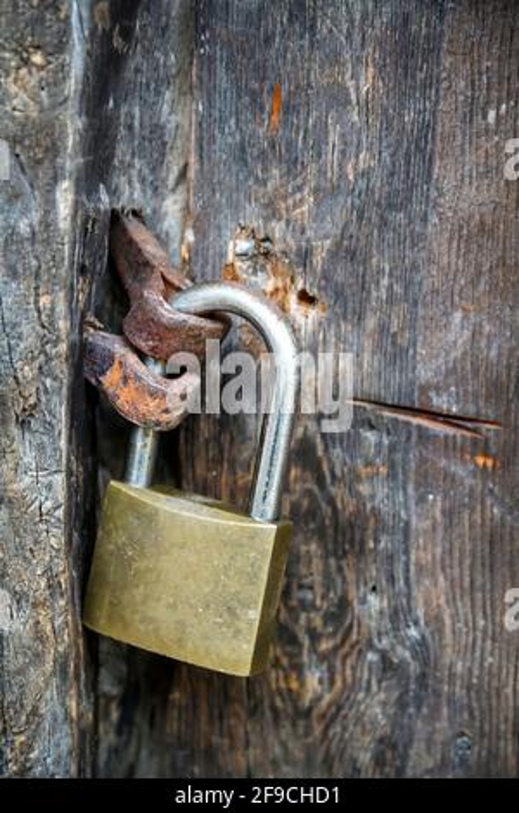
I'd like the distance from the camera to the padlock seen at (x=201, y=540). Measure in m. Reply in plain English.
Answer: Relative to the camera, the padlock seen at (x=201, y=540) sits at a depth of 0.308 m.
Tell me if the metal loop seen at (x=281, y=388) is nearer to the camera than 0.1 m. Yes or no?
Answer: no
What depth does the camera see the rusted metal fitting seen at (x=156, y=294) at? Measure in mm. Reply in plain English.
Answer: From the viewpoint of this photo, the rusted metal fitting seen at (x=156, y=294) is 309 mm away.
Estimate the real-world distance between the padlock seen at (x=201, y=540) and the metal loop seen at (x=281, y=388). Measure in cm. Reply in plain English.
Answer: The vector from the padlock seen at (x=201, y=540) to the metal loop seen at (x=281, y=388) has a length of 3.7 cm.
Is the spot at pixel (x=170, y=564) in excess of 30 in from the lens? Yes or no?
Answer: no
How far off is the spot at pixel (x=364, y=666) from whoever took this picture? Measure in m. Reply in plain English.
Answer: Relative to the camera, the spot at pixel (x=364, y=666) sits at a depth of 0.348 m.
